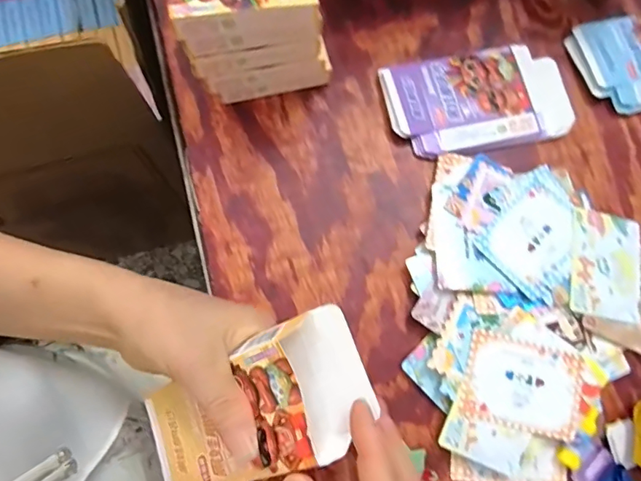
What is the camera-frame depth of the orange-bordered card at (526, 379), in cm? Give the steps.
Edges: (467, 364), (598, 397)
Actual size across the line of sight ≈ 10.0 cm
Size in pixels = √((598 − 467)² + (397 − 364)²) = 135 px
Focal length ≈ 500 px
Distance from the camera = focal length × actual size / size in pixels = 500 × 10.0 / 135 = 37.0 cm
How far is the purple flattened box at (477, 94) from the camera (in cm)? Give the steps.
Edges: (387, 115), (564, 86)
Actual size across the line of sight ≈ 15.1 cm
Size in pixels = √((564 − 387)² + (115 − 86)²) = 179 px
Distance from the camera = focal length × actual size / size in pixels = 500 × 15.1 / 179 = 42.2 cm
